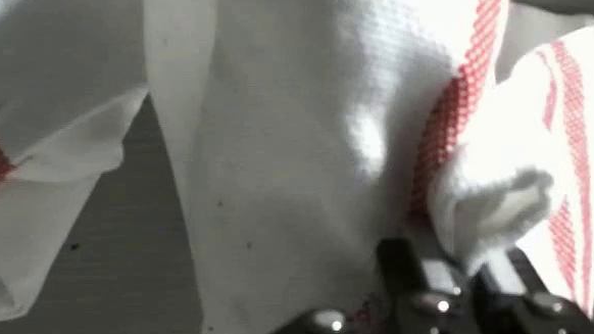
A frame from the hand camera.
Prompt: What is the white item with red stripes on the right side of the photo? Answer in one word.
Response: Towel

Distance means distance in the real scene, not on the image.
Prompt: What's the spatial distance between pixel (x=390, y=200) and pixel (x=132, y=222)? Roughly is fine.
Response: Around 5 inches.

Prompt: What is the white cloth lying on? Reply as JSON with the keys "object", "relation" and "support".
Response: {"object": "white cloth", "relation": "on", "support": "dark grey surface"}

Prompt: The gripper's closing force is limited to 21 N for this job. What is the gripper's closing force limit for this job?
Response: The closing force limit is 21 N.

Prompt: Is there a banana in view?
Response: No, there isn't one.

